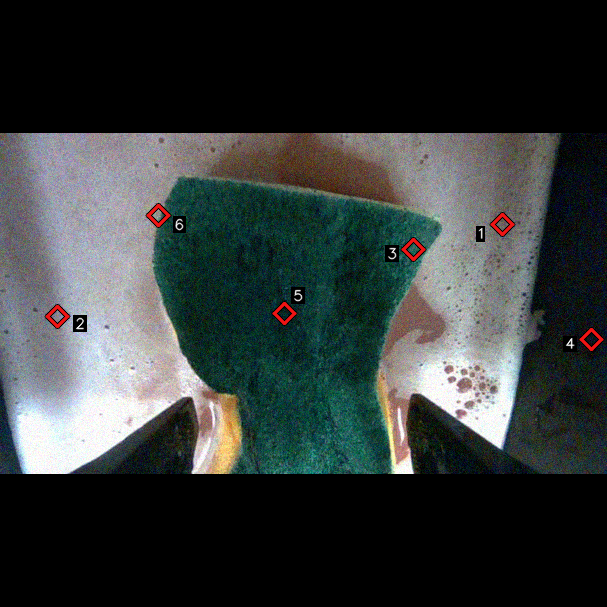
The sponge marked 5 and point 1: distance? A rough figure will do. 78 mm.
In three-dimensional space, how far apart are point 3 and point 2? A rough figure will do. 107 mm.
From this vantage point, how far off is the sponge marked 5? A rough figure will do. 88 mm.
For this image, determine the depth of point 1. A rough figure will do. 101 mm.
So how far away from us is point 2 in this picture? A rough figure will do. 91 mm.
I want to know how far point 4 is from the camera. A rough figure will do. 91 mm.
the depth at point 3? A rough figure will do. 88 mm.
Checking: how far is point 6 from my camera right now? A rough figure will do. 88 mm.
